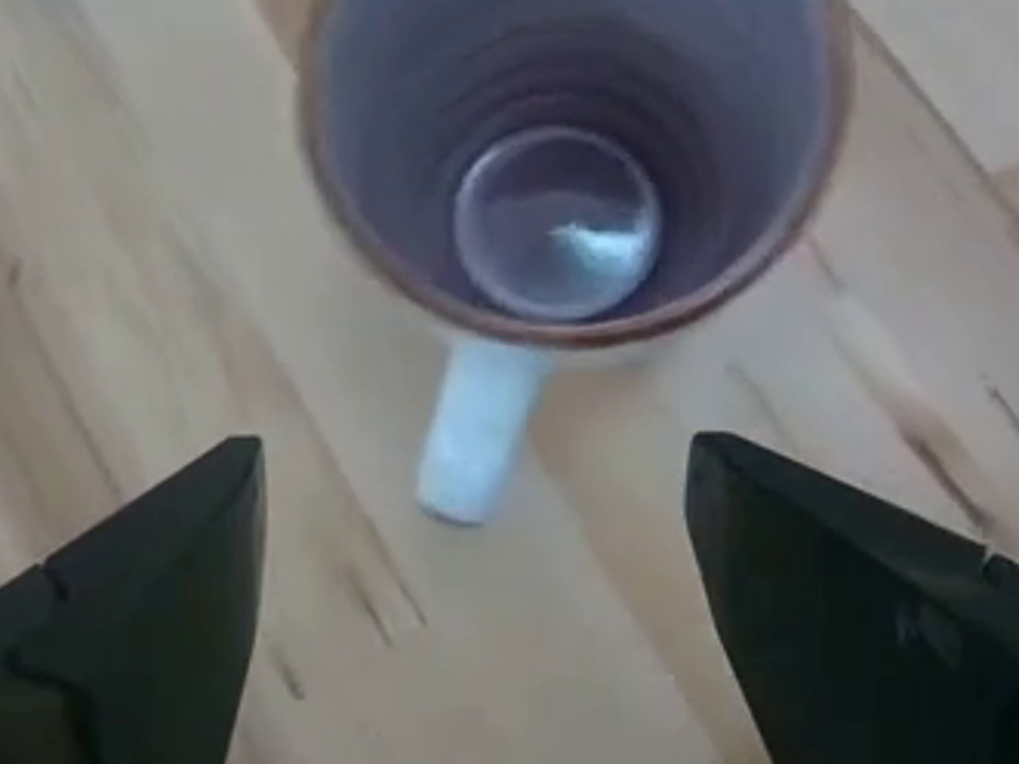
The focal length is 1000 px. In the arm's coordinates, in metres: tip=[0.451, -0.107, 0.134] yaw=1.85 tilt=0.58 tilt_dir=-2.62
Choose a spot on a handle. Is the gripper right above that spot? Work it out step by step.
Handle: at (497, 374)
Going straight down, the gripper lands at: (515, 489)
Offset right in the picture ≈ 0.001 m
Offset up in the picture ≈ 0.017 m
Picture right, in the arm's axes = (cos(yaw), sin(yaw)) = (cos(1.85), sin(1.85)) = (-0.276, 0.961)
Picture up, in the arm's axes = (-sin(yaw), cos(yaw)) = (-0.961, -0.276)
Move = offset right × picture right + offset up × picture up = 0.001 × (-0.276, 0.961) + 0.017 × (-0.961, -0.276) = (-0.017, -0.004) m
Goal = tip + move = (0.451, -0.107) + (-0.017, -0.004) = (0.434, -0.111) m
Length of the move = √((-0.017)² + (-0.004)²) = 0.017 m
Lined up (within 0.02 m)? 0.017 < 0.02, so yes
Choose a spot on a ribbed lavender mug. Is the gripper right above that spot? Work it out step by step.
Ribbed lavender mug: at (574, 93)
Going straight down, the gripper lands at: (515, 489)
Offset right in the picture ≈ 0.018 m
Offset up in the picture ≈ 0.091 m
Picture right, in the arm's axes = (cos(yaw), sin(yaw)) = (cos(1.85), sin(1.85)) = (-0.276, 0.961)
Picture up, in the arm's axes = (-sin(yaw), cos(yaw)) = (-0.961, -0.276)
Move = offset right × picture right + offset up × picture up = 0.018 × (-0.276, 0.961) + 0.091 × (-0.961, -0.276) = (-0.092, -0.008) m
Goal = tip + move = (0.451, -0.107) + (-0.092, -0.008) = (0.359, -0.115) m
Length of the move = √((-0.092)² + (-0.008)²) = 0.092 m
Lined up (within 0.02 m)? 0.092 ≥ 0.02, so no
